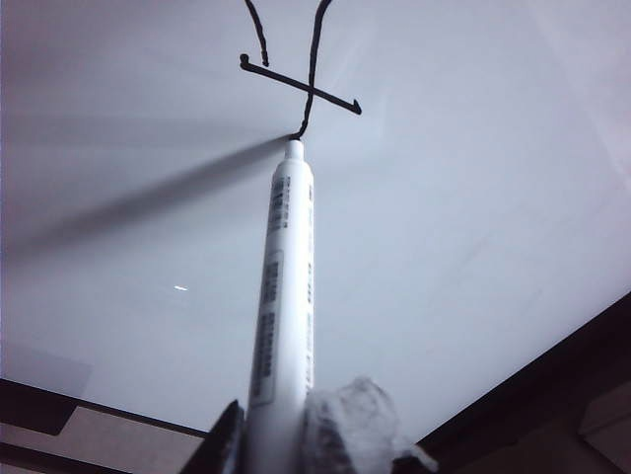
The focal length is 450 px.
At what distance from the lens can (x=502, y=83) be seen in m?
0.151

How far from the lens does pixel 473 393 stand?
1.061 ft

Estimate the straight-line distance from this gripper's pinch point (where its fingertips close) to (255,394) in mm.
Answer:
9

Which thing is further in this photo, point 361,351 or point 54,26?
point 361,351

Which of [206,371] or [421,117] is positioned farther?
[206,371]

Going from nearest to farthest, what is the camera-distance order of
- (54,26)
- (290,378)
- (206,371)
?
1. (290,378)
2. (54,26)
3. (206,371)

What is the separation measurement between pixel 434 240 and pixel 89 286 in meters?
0.214

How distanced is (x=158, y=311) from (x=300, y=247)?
0.197 meters

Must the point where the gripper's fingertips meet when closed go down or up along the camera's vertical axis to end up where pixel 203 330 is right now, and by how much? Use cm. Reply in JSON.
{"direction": "down", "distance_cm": 2.7}

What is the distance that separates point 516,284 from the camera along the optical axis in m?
0.227

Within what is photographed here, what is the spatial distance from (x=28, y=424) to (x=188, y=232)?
339mm

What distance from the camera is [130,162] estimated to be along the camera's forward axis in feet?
0.658

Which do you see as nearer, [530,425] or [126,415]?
[530,425]

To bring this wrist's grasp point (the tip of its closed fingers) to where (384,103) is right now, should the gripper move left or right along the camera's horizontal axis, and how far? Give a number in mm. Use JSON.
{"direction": "right", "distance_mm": 32}

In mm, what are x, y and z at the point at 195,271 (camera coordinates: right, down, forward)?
(-72, 20, 256)

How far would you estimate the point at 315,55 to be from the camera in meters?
0.153

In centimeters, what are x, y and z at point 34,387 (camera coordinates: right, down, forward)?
(-28.3, 15.0, 44.3)

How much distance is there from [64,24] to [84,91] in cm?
2.6

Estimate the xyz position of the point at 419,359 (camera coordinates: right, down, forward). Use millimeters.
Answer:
(65, 82, 297)

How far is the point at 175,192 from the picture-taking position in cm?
21.0

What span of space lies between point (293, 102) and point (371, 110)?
0.095ft

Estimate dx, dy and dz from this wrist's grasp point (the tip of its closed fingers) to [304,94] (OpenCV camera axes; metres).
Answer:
(0.003, -0.089, 0.068)

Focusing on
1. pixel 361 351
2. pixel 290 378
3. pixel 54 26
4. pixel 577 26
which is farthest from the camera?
pixel 361 351

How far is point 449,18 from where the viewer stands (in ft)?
0.454

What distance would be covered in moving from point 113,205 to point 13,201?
5.6cm

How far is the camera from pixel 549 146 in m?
0.167

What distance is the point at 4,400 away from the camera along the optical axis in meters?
0.432
